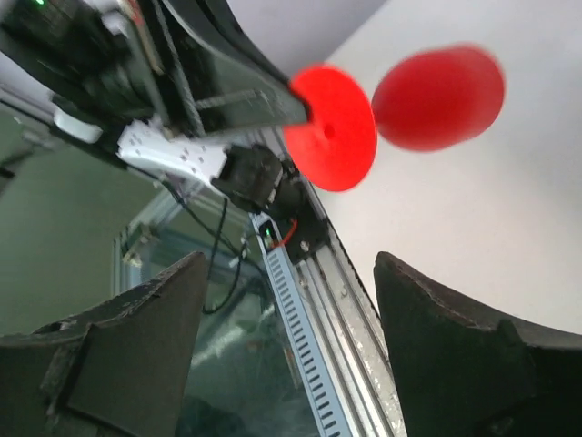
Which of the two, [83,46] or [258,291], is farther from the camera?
[258,291]

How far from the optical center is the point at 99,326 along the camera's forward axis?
0.244 feet

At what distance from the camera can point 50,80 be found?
0.273m

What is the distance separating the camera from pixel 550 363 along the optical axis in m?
0.049

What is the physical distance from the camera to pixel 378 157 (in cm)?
51.0

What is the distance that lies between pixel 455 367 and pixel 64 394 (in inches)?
2.97

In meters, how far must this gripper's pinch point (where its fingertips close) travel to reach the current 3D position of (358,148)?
0.080

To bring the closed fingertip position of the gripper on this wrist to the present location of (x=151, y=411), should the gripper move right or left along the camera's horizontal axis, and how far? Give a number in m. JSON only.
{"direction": "left", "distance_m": 0.035}

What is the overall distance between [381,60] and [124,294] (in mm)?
586

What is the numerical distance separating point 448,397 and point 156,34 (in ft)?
0.780

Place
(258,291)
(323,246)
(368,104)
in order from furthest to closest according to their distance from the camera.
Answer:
(258,291)
(323,246)
(368,104)

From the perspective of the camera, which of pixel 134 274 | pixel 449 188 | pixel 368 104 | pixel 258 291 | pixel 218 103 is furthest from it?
pixel 134 274

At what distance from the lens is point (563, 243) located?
0.337m

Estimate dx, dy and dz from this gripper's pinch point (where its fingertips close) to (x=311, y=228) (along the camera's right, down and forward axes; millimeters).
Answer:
(28, -2, 384)

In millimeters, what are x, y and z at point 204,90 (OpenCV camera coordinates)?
(-60, -85, 236)

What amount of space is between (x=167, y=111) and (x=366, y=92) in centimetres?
41.3

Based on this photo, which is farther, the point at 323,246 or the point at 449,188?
the point at 323,246

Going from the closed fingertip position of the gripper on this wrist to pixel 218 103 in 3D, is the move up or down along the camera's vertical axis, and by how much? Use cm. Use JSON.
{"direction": "up", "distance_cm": 9.4}

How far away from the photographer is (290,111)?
0.710 feet

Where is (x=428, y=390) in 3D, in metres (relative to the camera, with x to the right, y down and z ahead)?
(0.035, 0.045, 0.092)

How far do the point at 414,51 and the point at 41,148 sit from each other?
66.9cm

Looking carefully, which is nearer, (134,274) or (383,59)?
(383,59)

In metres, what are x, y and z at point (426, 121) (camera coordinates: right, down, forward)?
(0.091, -0.066, 0.243)

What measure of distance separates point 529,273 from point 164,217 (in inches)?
27.78

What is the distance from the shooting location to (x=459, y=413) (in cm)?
7.6

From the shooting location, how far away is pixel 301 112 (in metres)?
0.212

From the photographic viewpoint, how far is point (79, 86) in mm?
286
